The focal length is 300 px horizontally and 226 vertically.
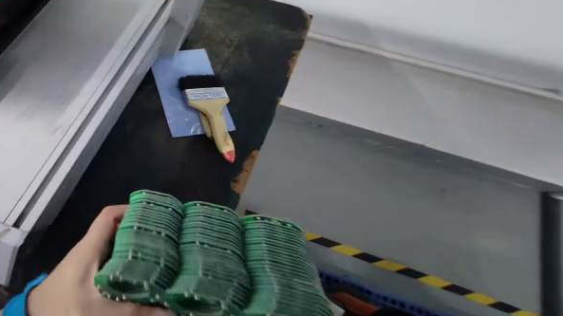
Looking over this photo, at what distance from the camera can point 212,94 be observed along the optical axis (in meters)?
0.498

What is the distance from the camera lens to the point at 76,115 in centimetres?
27.6

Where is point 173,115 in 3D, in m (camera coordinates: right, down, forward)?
(-0.151, -0.086, 0.468)

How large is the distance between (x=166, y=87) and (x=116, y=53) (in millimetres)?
164

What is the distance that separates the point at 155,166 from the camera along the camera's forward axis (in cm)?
43.8

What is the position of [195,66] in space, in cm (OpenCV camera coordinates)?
(-12.5, -20.8, 50.7)

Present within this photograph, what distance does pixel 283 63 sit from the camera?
587 millimetres

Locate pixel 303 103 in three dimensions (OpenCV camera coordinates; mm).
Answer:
(78, -246, 1176)

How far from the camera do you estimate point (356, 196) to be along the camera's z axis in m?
1.834

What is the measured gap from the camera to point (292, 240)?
0.231 metres

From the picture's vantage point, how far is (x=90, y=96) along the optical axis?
28.7 centimetres

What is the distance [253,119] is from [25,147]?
363mm

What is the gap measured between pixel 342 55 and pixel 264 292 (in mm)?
921

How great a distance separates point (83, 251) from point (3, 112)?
0.719 feet

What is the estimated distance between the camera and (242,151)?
51.2 cm

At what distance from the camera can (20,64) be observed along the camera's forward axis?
0.836 ft

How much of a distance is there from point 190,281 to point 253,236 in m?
0.061
